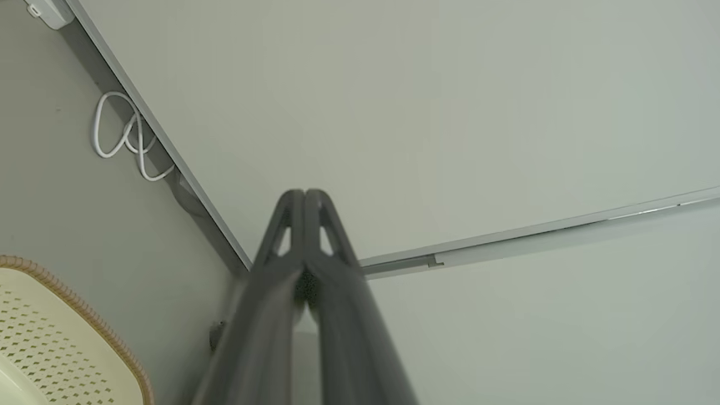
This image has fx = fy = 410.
In this image, the depth of the point at <558, 237> is roughly 90.1 cm.
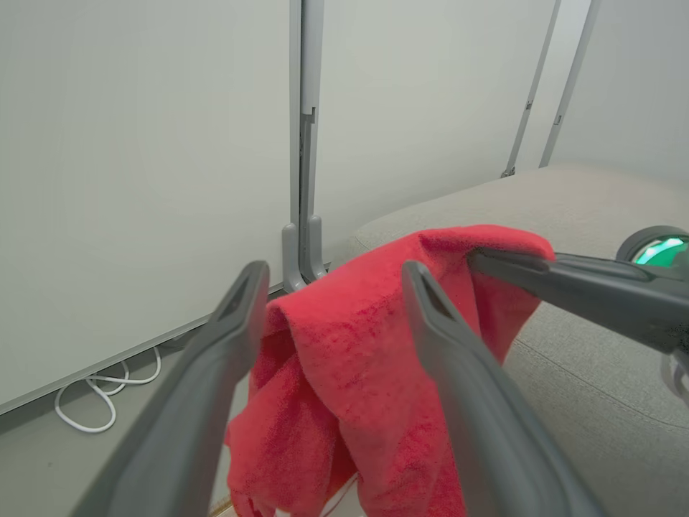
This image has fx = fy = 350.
In this image, the depth of the point at <409, 209> is roughly 69.8 cm.
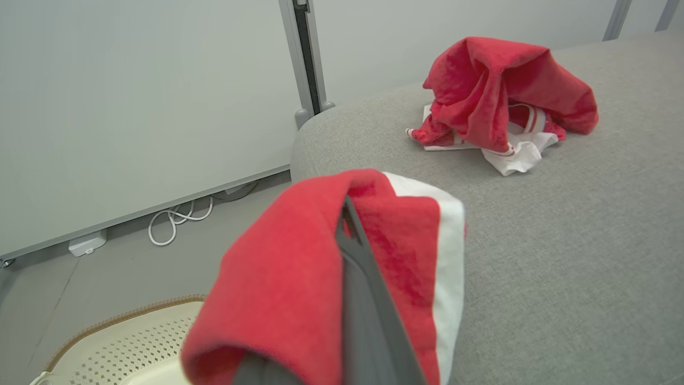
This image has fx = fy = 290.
In this image, the depth of the point at <438, 10> is roughly 74.3 cm.
